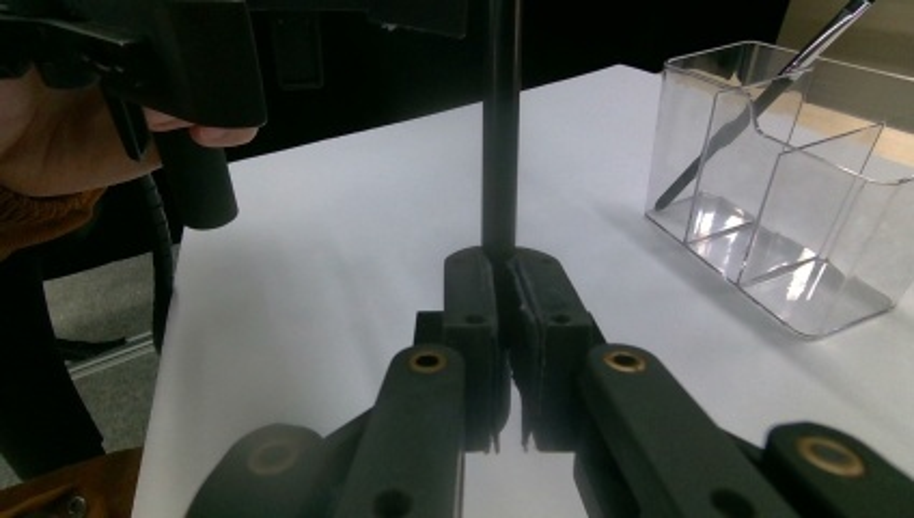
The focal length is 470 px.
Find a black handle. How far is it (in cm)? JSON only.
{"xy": [195, 165], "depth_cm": 18.3}
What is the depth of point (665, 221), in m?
0.290
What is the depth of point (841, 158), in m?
0.224
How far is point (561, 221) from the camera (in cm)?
31.9
